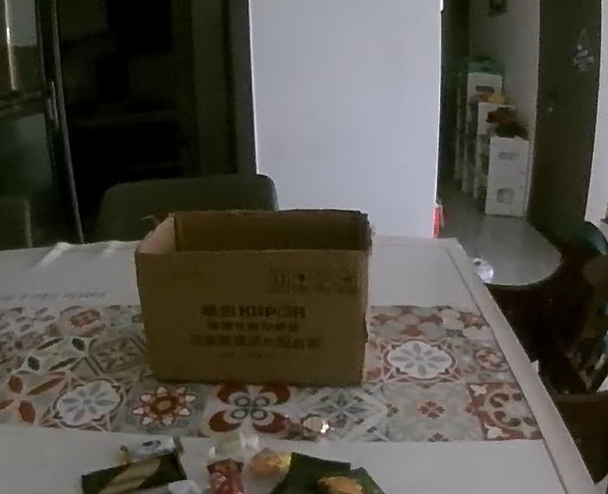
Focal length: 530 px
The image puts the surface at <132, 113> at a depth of 73.3 in.
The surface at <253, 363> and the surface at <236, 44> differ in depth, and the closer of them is the surface at <253, 363>.
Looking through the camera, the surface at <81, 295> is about 31.0 in away.
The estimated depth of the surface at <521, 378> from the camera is 21.4 in.
